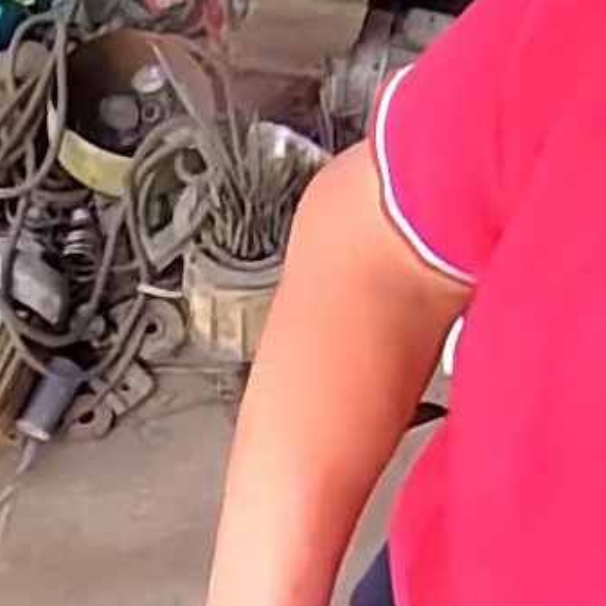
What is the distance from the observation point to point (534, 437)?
0.378 m

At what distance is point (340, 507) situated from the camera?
0.535 m

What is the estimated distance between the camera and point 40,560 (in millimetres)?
1496

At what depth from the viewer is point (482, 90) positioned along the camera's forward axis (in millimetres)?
406

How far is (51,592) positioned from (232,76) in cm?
74.8

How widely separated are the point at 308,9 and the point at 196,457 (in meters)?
0.656

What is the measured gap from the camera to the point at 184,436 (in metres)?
1.606

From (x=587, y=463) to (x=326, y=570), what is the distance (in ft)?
0.707

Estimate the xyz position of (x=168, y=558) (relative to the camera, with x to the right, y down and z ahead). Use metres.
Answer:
(-0.186, 0.352, 1.523)

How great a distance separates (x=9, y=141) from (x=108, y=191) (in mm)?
163

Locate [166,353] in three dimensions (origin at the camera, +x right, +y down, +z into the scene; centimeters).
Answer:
(-20.5, 7.5, 163.6)

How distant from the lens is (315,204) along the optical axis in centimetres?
52.4

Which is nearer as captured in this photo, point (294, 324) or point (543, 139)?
point (543, 139)

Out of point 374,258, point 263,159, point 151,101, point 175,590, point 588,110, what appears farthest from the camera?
point 151,101

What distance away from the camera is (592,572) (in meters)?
0.373

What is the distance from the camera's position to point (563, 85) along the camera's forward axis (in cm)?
31.2

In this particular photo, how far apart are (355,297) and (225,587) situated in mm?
155

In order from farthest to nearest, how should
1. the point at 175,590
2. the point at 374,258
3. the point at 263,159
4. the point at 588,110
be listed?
1. the point at 175,590
2. the point at 263,159
3. the point at 374,258
4. the point at 588,110

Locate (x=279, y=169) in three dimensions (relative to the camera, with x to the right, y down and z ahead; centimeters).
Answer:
(-2.9, -16.6, 135.0)

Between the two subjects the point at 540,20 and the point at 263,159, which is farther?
the point at 263,159

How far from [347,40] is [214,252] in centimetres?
36.3

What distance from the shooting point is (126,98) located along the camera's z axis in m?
1.634
